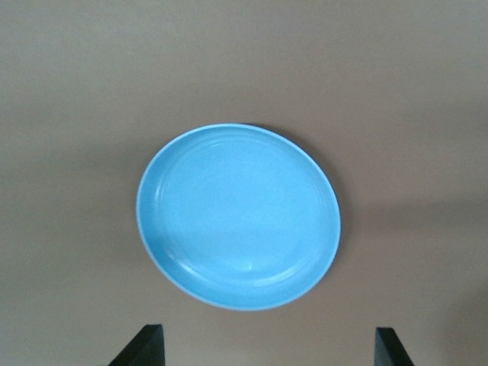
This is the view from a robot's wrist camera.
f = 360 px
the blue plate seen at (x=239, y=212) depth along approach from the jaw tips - 20 centimetres
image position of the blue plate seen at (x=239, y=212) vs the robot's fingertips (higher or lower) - higher
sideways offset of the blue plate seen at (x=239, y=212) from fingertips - 4 centimetres to the left
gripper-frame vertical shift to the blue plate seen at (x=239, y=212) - 3 centimetres up
